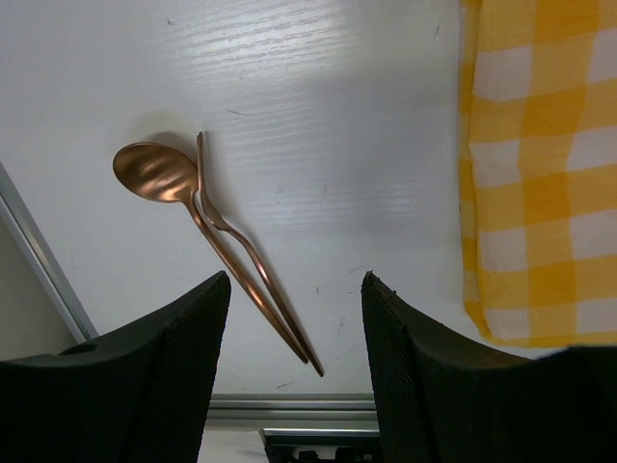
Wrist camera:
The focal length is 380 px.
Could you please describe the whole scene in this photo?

A copper-coloured spoon and another slim copper-coloured utensil lie side by side on a white surface. A yellow and white checked cloth is on the right. Two black gripper fingers reach in from the bottom of the view.

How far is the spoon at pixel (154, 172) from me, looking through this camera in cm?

22.5 centimetres.

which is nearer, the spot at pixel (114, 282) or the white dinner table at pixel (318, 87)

The white dinner table at pixel (318, 87).

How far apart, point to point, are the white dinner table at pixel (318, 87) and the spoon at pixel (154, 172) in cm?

10.8 centimetres.

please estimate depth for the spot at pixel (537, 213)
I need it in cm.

21.2 centimetres.

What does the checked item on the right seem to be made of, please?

Fabric.

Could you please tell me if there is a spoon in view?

Yes, there is.

